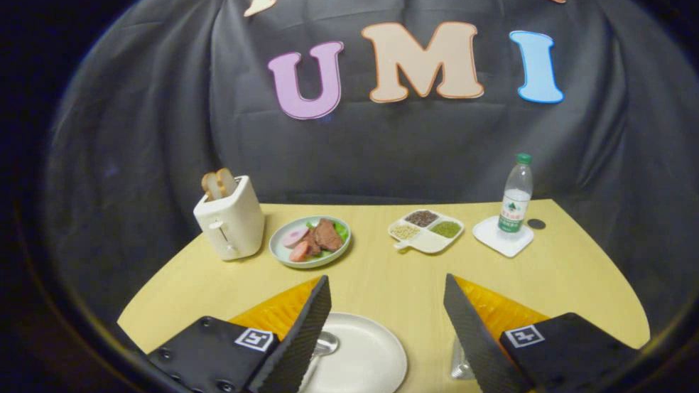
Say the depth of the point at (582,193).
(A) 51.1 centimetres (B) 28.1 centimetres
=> A
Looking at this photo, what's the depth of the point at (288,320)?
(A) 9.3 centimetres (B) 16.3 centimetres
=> A
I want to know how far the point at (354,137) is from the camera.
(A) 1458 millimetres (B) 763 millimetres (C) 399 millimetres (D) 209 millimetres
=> B
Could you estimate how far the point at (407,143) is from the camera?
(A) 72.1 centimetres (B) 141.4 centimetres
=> A
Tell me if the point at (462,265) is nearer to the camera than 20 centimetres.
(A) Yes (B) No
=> B
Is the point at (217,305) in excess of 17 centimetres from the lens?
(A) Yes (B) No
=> A
